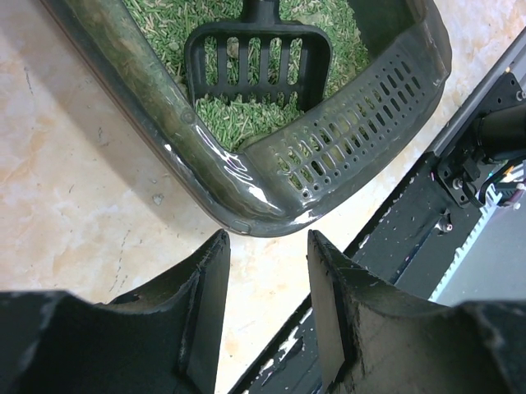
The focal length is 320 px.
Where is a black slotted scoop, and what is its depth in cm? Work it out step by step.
Location: (251, 71)
Edges: (185, 49), (331, 57)
Span in pixels = sqrt((331 - 185)**2 + (57 - 49)**2) = 146 px
Physical span ~ 10.7 cm
Distance = focal length * physical span / span in pixels = 320 * 10.7 / 146 = 23.5 cm
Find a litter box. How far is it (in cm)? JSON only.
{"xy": [269, 189], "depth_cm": 20.8}
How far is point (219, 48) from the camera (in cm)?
22.9
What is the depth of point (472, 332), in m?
0.04
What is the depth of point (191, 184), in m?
0.20
